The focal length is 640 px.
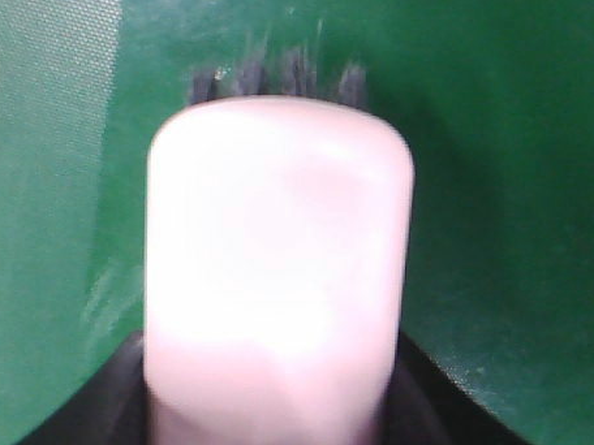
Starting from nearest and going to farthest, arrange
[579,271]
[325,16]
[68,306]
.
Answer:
[325,16], [579,271], [68,306]

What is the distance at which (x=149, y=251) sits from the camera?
4.12 inches

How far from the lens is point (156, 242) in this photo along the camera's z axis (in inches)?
3.99

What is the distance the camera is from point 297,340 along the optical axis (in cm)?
9.9

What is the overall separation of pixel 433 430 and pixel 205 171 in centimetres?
4.7

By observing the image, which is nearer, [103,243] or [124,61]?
[124,61]

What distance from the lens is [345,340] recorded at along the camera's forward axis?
10.0 centimetres

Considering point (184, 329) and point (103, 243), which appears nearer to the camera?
point (184, 329)

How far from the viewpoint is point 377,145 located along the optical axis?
0.098m

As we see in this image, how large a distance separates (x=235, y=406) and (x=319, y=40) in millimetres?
104

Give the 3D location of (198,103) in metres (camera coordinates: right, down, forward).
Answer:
(-0.024, -0.030, 0.159)

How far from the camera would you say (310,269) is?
97mm

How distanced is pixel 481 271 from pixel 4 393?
16.7 centimetres

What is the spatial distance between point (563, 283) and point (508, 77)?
6.2 centimetres

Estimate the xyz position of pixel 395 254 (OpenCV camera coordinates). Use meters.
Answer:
(0.016, 0.005, 0.103)

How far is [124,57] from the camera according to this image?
6.88 inches

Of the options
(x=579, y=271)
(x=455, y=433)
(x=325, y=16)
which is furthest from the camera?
(x=579, y=271)

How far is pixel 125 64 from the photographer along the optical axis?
0.575ft

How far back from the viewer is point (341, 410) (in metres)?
0.102

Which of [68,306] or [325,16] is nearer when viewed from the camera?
[325,16]

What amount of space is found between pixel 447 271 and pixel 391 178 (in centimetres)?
9.9

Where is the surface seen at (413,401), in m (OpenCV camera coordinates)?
(0.016, 0.025, 0.092)

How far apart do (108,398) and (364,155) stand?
50 mm
